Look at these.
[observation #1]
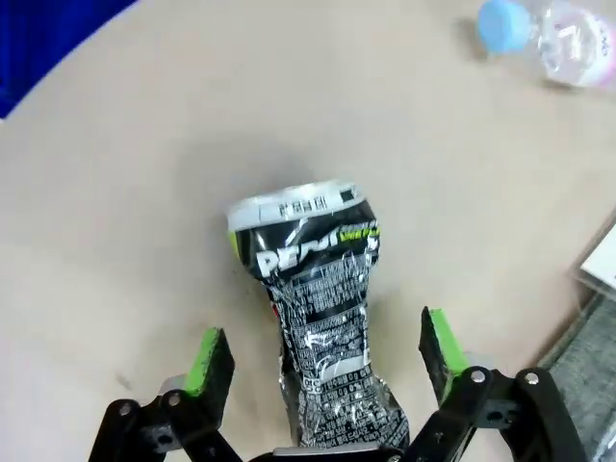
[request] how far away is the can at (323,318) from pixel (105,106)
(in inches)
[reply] Approx. 5.8 inches
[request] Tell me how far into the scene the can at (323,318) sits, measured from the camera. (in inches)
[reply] Approx. 4.8 inches
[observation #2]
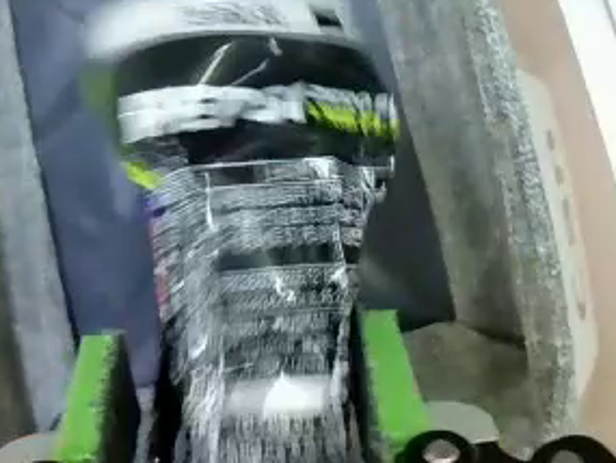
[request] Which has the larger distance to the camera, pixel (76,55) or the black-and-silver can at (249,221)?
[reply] Pixel (76,55)
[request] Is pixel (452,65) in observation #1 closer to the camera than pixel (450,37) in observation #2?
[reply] Yep
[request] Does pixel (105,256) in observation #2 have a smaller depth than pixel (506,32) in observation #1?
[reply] Nope
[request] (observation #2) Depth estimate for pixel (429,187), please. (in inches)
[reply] Approx. 12.1 inches
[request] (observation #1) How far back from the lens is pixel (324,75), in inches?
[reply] Approx. 6.4 inches
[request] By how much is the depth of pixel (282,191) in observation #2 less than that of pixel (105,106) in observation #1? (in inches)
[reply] 0.8 inches
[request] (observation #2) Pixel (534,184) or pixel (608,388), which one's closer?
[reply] Pixel (534,184)
